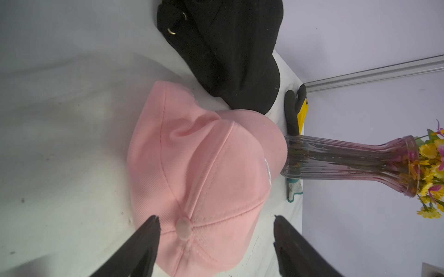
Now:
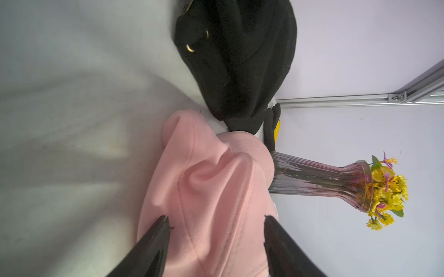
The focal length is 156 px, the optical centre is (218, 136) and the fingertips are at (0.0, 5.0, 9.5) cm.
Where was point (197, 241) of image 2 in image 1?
[172, 181]
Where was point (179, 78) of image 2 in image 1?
[167, 59]
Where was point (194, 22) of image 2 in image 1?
[169, 7]
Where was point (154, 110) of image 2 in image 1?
[143, 84]
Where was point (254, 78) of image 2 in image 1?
[222, 43]
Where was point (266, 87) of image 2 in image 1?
[245, 54]
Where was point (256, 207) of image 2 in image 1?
[232, 161]
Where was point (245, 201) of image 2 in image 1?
[218, 154]
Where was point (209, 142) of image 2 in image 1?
[183, 103]
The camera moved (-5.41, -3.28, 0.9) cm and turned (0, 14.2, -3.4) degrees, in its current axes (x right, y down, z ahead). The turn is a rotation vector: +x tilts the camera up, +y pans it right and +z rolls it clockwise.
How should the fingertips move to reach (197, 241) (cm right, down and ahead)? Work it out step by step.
Same point in image 1: (172, 181)
Lens distortion: small
With the camera's turn undone = (172, 181) rotated by (0, -14.2, 3.4) degrees = (123, 182)
Parallax in x = 123 - 197 = -74 px
Pixels from centre = 123 - 218 = -95 px
Depth = (focal length * move right - pixels from centre * move ahead) / parallax = (156 * (-5.41) - (-95) * 0.9) / (-74) = (-843.96 - (-85.5)) / (-74) = -758.46 / (-74) = 10.2 cm
Right of the camera ≈ -1.4 cm
Down from the camera ≈ 6.4 cm
From the fingertips = (right, down, depth) - fingertips = (-1.4, 6.4, 10.2) - (0.0, 5.0, 9.5) = (-1.4, 1.4, 0.7) cm
Between the fingers? maybe
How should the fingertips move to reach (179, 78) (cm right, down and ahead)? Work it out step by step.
Same point in image 1: (167, 59)
Lens distortion: small
With the camera's turn undone = (167, 59) rotated by (0, -14.2, 3.4) degrees = (125, 45)
Parallax in x = 125 - 179 = -54 px
Pixels from centre = 125 - 218 = -93 px
Depth = (focal length * move right - pixels from centre * move ahead) / parallax = (156 * (-5.41) - (-93) * 0.9) / (-54) = (-843.96 - (-83.7)) / (-54) = -760.26 / (-54) = 14.1 cm
Right of the camera ≈ -3.5 cm
Down from the camera ≈ -4.9 cm
From the fingertips = (right, down, depth) - fingertips = (-3.5, -4.9, 14.1) - (0.0, 5.0, 9.5) = (-3.5, -9.9, 4.6) cm
Between the fingers? no
